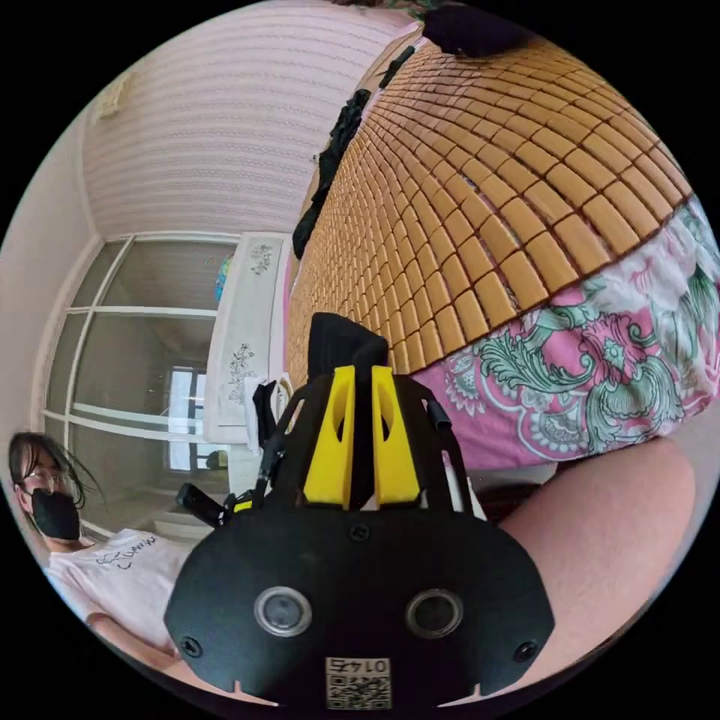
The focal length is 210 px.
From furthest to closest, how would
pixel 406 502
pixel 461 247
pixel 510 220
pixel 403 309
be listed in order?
1. pixel 403 309
2. pixel 461 247
3. pixel 510 220
4. pixel 406 502

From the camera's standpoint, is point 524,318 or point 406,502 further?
point 524,318

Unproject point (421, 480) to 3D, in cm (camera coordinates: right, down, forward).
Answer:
(2.0, 3.7, 6.2)

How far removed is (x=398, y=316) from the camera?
35.7 cm

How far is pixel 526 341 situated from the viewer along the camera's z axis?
0.168 m

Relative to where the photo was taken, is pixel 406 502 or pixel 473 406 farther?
pixel 473 406

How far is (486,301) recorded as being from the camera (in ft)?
0.666

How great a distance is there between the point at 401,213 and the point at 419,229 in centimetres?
8.5

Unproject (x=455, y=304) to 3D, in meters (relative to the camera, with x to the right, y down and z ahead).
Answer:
(0.121, -0.081, 0.244)

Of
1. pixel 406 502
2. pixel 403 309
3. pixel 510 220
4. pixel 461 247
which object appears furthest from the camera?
pixel 403 309

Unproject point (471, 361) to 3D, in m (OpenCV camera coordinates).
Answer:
(0.133, -0.009, 0.230)

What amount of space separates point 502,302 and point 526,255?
0.057 meters

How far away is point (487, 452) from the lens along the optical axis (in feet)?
0.692

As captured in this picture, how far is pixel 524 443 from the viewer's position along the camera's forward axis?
0.171m

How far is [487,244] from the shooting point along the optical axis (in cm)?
19.1

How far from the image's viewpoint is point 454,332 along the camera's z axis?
0.811ft

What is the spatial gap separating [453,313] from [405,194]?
0.949 ft

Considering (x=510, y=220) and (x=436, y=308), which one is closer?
(x=510, y=220)

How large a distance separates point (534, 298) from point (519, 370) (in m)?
0.074

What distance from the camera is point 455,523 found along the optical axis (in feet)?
0.146

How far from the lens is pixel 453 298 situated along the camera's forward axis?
247mm

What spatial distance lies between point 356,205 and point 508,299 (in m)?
0.605

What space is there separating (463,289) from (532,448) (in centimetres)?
19.8
